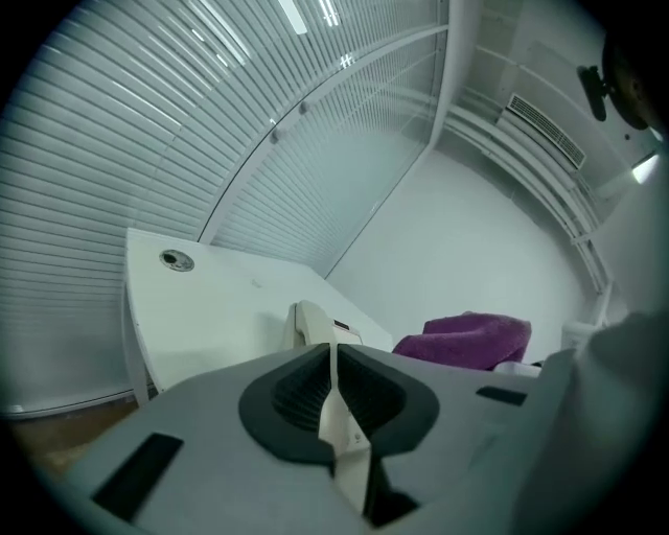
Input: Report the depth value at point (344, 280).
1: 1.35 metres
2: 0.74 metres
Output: 1
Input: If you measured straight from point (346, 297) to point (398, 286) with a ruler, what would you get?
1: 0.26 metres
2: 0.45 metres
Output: 2
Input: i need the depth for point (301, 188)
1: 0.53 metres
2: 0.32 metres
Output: 1
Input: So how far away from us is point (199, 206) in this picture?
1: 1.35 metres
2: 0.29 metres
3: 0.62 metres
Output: 2
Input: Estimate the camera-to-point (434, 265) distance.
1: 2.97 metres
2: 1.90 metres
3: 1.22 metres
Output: 3
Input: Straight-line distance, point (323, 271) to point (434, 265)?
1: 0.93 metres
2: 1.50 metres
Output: 1
